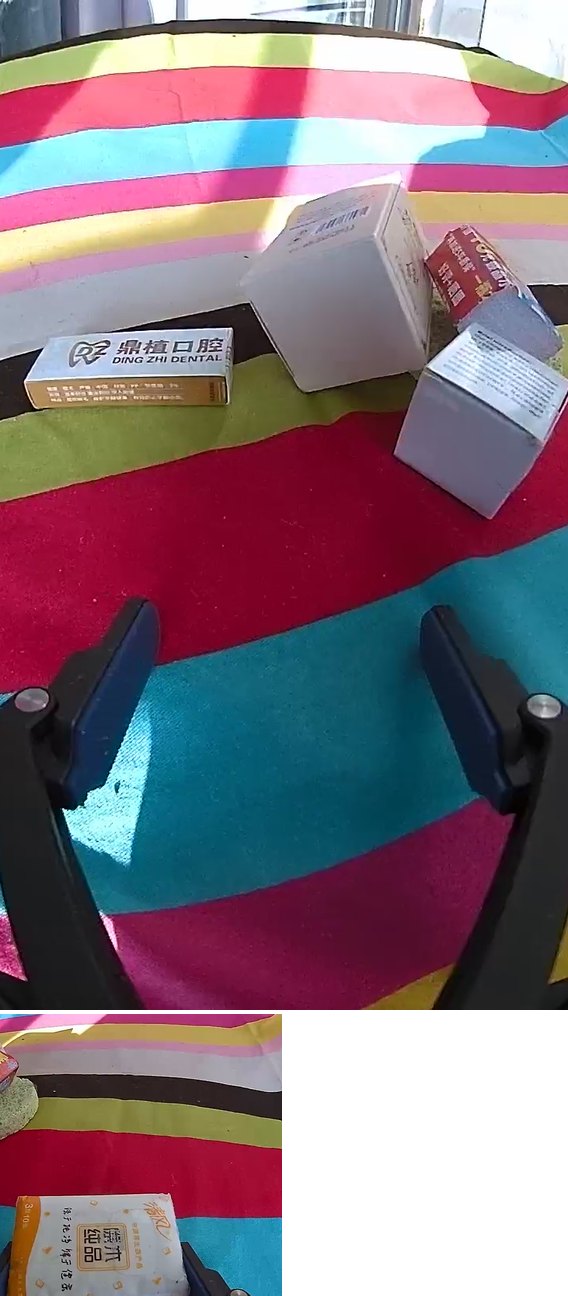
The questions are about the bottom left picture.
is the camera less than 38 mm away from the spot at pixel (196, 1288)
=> no
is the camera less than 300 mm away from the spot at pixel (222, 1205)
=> yes
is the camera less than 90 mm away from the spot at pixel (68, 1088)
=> no
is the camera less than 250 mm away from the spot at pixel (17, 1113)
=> yes
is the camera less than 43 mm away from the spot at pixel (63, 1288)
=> no
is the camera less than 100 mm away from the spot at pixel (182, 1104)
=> no
